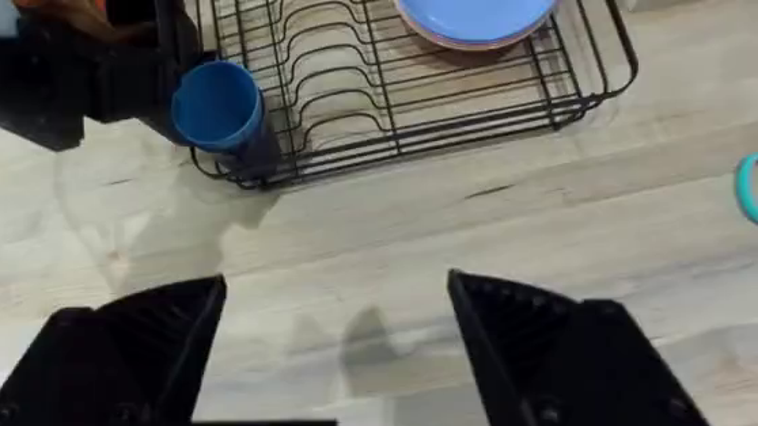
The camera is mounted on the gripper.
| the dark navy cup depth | 47 cm |
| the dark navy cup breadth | 7 cm |
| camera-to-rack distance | 55 cm |
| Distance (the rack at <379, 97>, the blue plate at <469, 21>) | 12 cm |
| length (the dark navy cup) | 12 cm |
